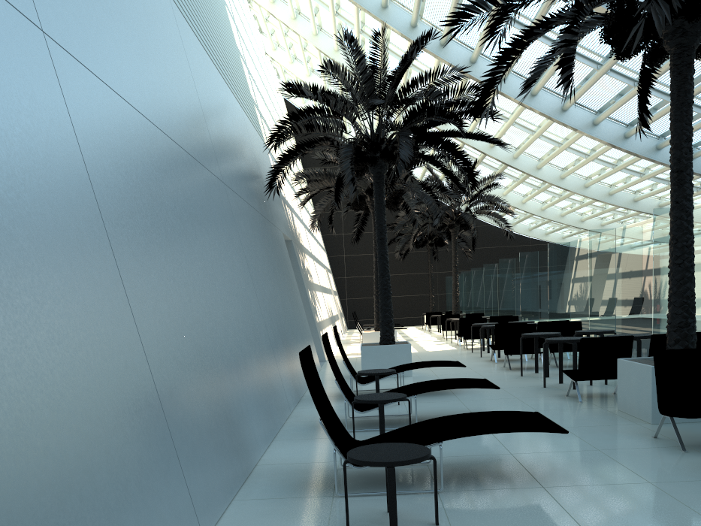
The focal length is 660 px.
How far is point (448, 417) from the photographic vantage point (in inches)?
225

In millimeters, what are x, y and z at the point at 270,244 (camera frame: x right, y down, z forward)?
(-1492, -324, 12423)

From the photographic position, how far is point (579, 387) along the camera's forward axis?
10.2 m

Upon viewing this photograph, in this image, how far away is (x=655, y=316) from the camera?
391 inches

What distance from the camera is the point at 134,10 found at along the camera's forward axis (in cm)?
700

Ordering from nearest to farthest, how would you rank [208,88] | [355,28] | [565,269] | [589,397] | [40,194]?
[40,194], [589,397], [208,88], [565,269], [355,28]

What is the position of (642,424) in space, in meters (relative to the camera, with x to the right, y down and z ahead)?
(3.22, 1.77, 7.05)

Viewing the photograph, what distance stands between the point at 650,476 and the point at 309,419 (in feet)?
14.9

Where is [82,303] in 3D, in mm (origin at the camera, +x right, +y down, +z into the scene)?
(-1405, 213, 3441)

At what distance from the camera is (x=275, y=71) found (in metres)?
37.9

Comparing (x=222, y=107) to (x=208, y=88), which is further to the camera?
(x=222, y=107)

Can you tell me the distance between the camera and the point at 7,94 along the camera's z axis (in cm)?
343

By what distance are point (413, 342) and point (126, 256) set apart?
19.6 meters

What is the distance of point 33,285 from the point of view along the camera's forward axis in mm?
2995

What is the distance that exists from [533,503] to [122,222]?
3470 mm

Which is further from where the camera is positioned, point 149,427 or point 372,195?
point 372,195

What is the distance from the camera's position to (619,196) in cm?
2541

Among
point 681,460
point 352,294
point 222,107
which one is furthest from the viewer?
point 352,294

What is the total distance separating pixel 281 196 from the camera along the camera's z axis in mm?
18106

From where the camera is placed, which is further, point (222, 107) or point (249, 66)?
point (249, 66)

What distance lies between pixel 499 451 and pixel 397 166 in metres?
6.44

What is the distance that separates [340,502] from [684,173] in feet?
18.3

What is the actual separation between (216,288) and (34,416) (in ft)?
13.6
